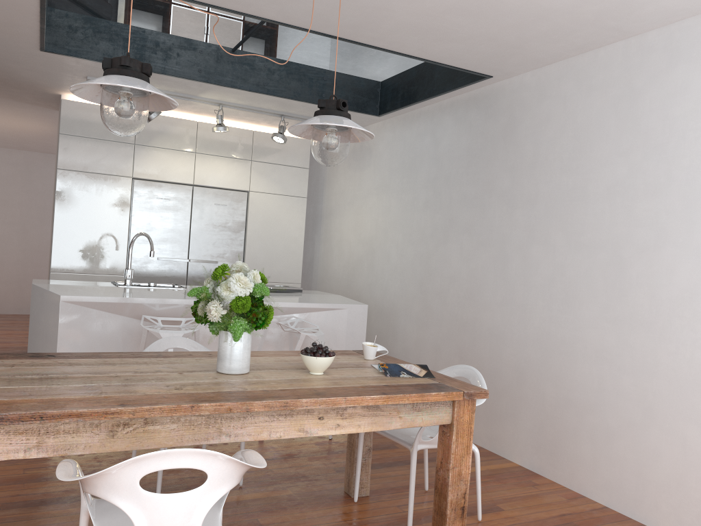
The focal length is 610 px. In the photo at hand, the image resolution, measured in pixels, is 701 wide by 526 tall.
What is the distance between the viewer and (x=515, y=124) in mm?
4025

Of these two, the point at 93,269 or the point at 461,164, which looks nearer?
the point at 461,164

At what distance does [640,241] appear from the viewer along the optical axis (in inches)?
123

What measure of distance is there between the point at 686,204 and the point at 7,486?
355 cm

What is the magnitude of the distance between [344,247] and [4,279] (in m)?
6.04

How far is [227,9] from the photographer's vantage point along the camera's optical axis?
3254 mm

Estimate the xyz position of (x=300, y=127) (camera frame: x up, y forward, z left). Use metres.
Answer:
(0.59, 2.62, 0.21)

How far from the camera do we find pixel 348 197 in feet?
20.2

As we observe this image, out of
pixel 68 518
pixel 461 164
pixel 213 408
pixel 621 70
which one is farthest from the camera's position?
pixel 461 164

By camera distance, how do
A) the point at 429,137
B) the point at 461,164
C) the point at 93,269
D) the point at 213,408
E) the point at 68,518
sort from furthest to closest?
the point at 93,269 → the point at 429,137 → the point at 461,164 → the point at 68,518 → the point at 213,408

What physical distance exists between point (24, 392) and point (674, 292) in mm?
2807

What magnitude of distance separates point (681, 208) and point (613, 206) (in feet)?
1.30

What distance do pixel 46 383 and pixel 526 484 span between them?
2.63 m

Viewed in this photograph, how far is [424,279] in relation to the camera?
486cm

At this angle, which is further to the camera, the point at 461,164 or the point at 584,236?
the point at 461,164

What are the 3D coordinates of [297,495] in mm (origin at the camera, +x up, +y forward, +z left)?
(-1179, 3080, 269)

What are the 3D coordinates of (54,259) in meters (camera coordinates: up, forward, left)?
(0.03, 5.37, 2.62)

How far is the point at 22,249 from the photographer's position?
931 cm

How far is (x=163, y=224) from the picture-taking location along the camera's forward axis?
19.0ft

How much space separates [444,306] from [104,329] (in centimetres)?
239

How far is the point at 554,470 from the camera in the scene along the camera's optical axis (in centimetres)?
355

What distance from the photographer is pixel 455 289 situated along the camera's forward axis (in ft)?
14.7

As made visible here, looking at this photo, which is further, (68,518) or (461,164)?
(461,164)
